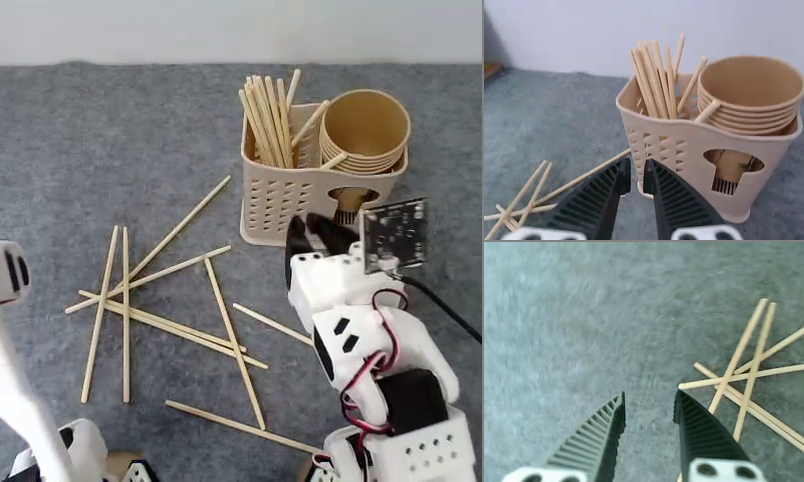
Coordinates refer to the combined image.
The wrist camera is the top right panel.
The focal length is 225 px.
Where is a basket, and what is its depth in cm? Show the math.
Location: (684, 145)
Edges: (625, 132), (774, 168)
Size in the image = √((774 - 625)² + (168 - 132)²) = 153 px
Physical size ≈ 13.7 cm
Depth = focal length × physical size / size in the image = 225 × 13.7 / 153 = 20.1 cm
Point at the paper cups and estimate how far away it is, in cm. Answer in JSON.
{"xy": [751, 85], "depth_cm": 20.7}
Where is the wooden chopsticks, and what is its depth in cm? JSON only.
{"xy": [651, 85], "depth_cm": 24.0}
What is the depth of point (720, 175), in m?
0.236
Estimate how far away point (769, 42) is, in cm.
40.1
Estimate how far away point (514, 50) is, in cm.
56.9
